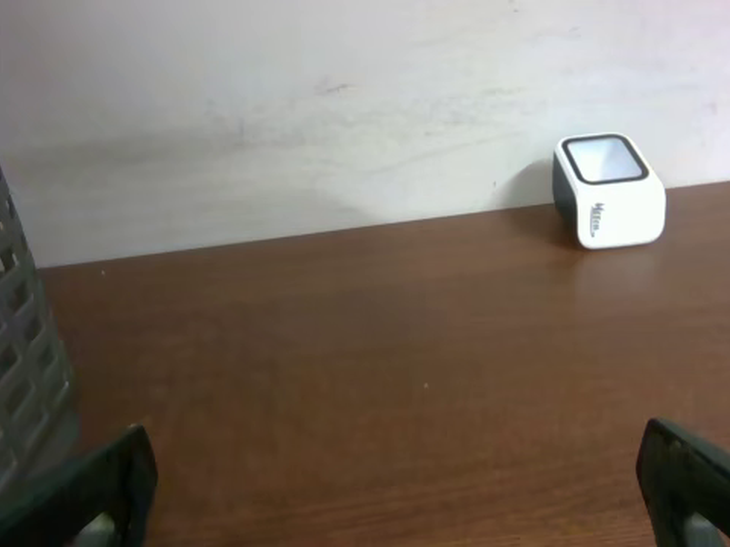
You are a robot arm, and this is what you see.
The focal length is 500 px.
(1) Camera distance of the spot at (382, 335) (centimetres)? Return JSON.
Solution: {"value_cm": 43.3}
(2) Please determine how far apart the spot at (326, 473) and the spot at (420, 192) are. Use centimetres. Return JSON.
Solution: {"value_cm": 40.2}
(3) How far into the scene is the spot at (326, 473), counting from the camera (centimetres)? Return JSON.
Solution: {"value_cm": 31.1}
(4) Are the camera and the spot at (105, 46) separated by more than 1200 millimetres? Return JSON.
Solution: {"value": false}
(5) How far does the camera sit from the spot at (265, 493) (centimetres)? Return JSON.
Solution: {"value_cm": 30.5}
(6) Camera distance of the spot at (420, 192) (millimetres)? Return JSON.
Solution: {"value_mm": 627}
